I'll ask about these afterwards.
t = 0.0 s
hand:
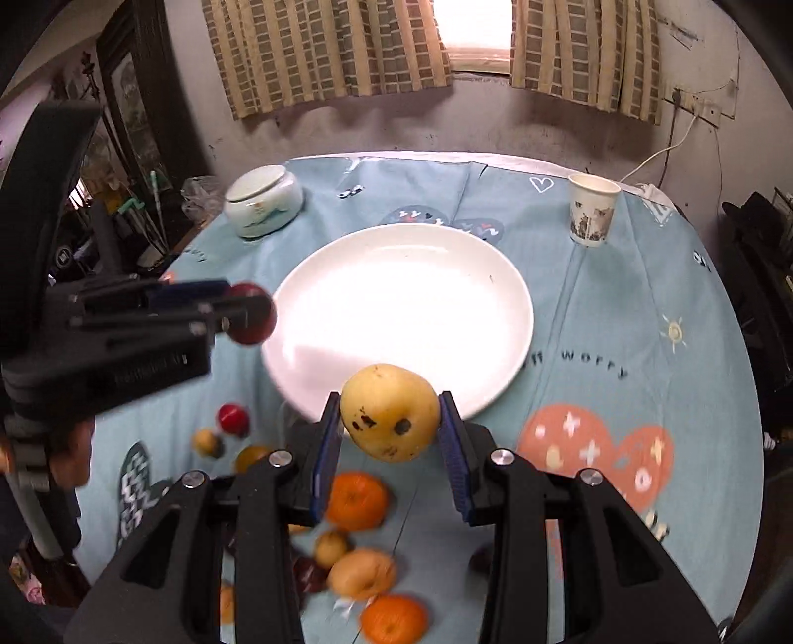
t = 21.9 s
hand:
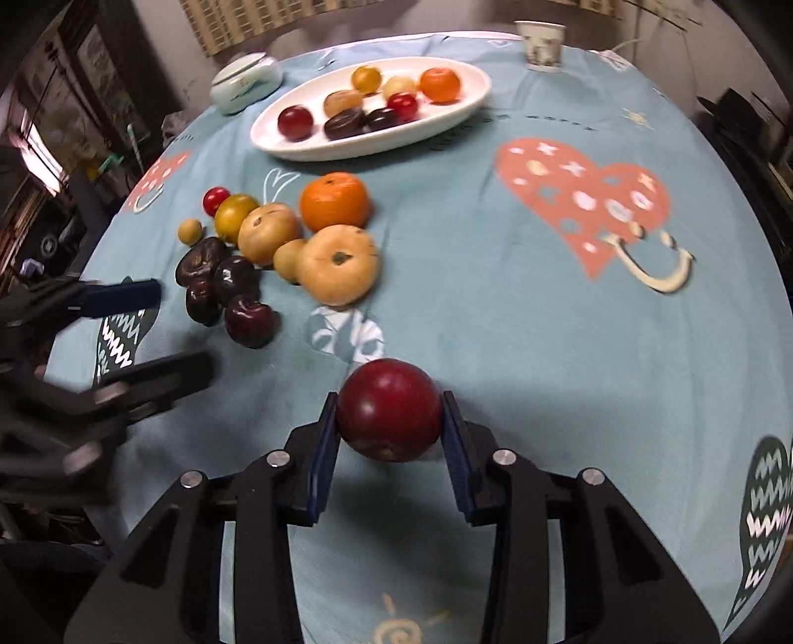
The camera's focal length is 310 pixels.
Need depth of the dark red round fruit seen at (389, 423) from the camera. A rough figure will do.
95 millimeters

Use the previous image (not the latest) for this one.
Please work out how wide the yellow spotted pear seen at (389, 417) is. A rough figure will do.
34 millimeters

